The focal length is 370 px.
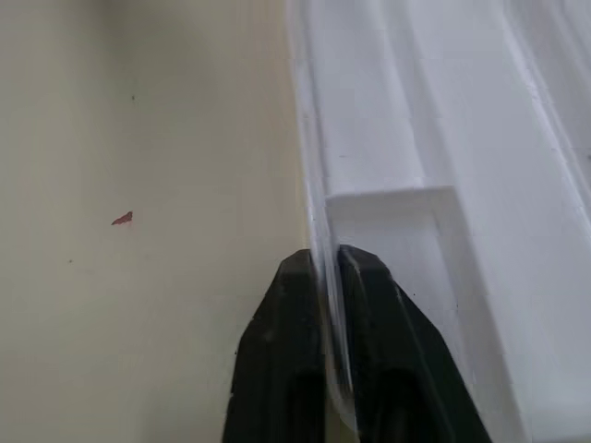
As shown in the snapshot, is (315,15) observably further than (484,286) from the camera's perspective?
Yes

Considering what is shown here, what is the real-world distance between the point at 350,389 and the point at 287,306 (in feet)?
0.090

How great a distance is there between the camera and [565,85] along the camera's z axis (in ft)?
0.396

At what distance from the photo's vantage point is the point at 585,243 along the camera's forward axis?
10.5 centimetres

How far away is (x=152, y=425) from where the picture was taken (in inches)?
3.68

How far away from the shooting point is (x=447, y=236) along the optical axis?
0.104m

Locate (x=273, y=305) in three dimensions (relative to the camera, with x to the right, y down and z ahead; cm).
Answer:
(-0.3, 1.6, 7.1)

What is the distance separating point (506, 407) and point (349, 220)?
6.1cm

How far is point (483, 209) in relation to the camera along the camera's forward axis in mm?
107

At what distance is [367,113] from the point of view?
0.115m

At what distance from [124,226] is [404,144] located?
0.091 meters

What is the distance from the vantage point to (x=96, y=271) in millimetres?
109

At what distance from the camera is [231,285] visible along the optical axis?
0.106 meters

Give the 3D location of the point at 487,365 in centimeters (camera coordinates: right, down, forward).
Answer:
(5.0, 3.7, 9.2)

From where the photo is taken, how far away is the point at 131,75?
133 millimetres

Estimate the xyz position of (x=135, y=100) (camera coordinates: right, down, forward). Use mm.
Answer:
(-56, -44, 130)

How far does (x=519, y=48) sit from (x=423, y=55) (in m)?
0.034

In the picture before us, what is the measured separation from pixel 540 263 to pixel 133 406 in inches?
4.66

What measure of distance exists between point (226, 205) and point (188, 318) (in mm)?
36

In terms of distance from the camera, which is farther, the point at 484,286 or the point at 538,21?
the point at 538,21
